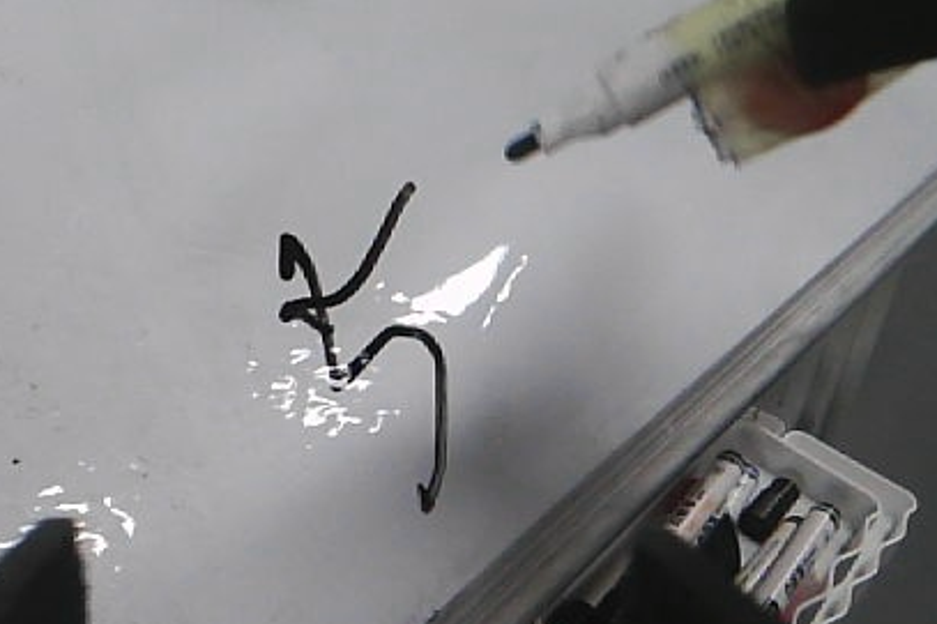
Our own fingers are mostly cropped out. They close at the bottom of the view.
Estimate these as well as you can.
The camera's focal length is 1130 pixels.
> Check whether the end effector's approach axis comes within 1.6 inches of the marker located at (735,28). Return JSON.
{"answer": false}
